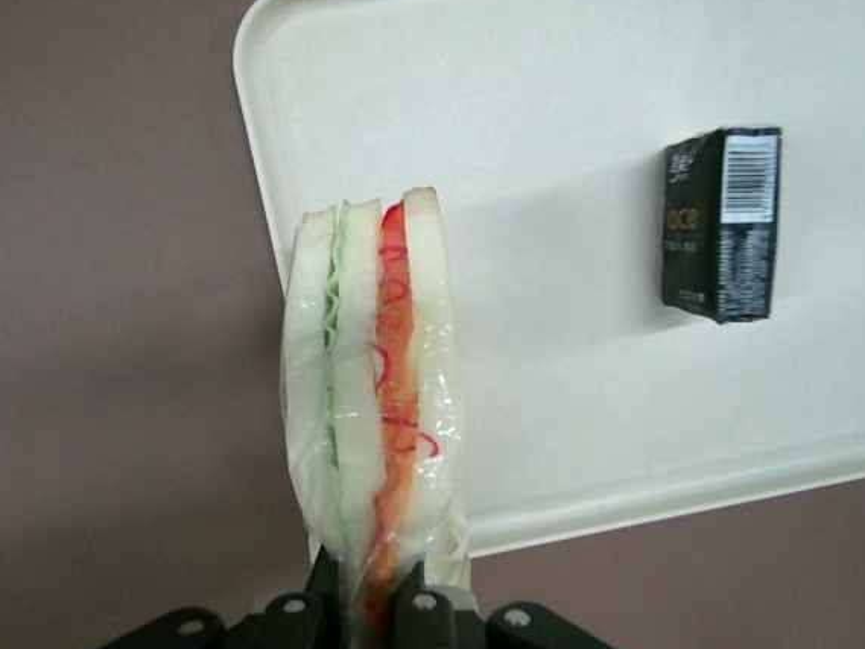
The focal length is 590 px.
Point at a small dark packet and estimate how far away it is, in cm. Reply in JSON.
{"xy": [719, 172], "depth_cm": 22.3}
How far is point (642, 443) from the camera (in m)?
0.296
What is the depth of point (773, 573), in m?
0.314
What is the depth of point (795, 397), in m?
0.297
